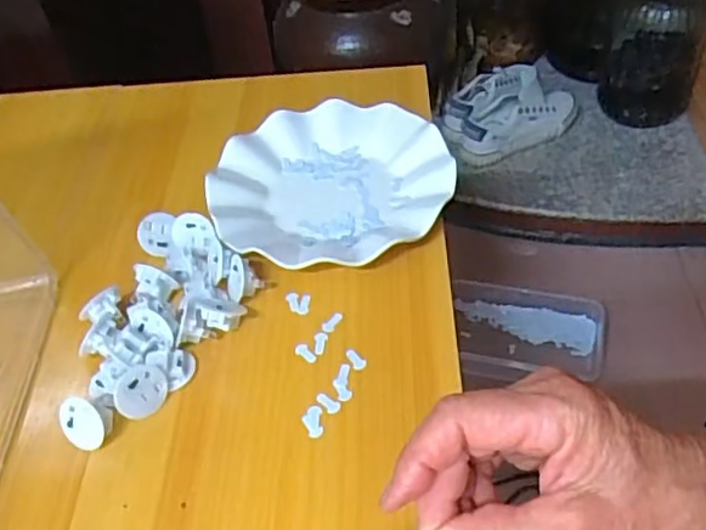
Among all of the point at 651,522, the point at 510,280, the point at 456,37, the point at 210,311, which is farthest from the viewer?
the point at 456,37

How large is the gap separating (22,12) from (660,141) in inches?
41.34

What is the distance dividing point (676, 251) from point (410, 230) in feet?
2.775

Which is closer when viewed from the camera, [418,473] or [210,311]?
[418,473]

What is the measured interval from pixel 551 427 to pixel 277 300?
264 mm

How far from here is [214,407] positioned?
436 millimetres

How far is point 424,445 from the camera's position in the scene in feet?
0.891

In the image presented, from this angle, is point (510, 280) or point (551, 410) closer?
point (551, 410)

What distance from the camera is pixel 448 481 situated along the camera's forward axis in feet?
0.938

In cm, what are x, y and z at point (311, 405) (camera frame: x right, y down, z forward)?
(-2.5, 8.5, 42.9)

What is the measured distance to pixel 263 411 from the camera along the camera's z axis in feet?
1.416

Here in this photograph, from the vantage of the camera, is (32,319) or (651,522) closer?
(651,522)

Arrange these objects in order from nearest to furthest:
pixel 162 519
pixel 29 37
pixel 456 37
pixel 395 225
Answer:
1. pixel 162 519
2. pixel 395 225
3. pixel 29 37
4. pixel 456 37

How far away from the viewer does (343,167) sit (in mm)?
581

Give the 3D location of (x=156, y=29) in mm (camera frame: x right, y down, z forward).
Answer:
(-342, -408, 1239)

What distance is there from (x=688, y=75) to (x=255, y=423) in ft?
3.575

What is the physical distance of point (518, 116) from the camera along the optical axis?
1276 millimetres

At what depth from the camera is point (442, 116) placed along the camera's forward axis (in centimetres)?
130.8

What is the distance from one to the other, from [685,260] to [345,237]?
0.862 m

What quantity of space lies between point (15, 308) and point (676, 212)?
101.2cm

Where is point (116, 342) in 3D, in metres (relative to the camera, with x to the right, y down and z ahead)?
(-0.147, 0.048, 0.442)

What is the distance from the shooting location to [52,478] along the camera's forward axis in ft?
1.326

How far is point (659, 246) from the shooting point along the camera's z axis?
1.187 metres
